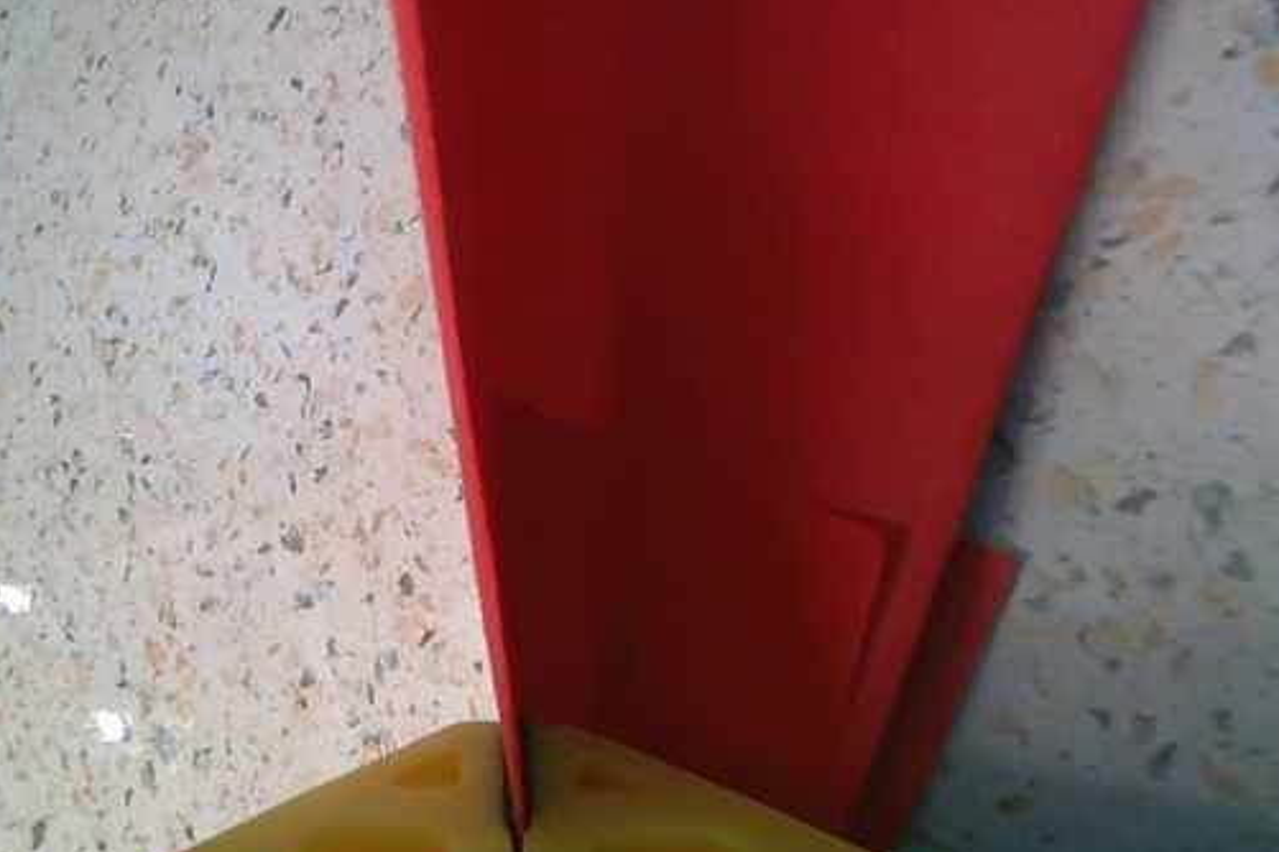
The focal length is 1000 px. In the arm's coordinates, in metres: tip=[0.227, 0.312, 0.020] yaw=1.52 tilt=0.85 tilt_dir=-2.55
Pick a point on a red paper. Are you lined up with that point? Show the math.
Red paper: at (767, 54)
Going straight down, the gripper lands at: (589, 761)
Error right in the picture ≈ 0.026 m
Error up in the picture ≈ 0.067 m
Picture right, in the arm's axes = (cos(yaw), sin(yaw)) = (cos(1.52), sin(1.52)) = (0.051, 0.999)
Picture up, in the arm's axes = (-sin(yaw), cos(yaw)) = (-0.999, 0.051)
Move = error right · picture right + error up · picture up = 0.026 · (0.051, 0.999) + 0.067 · (-0.999, 0.051) = (-0.066, 0.029) m
New position = tip + move = (0.227, 0.312) + (-0.066, 0.029) = (0.161, 0.341) m
Length of the move = √((-0.066)² + 0.029²) = 0.072 m
Lined up (within 0.02 m)? 0.072 ≥ 0.02, so no
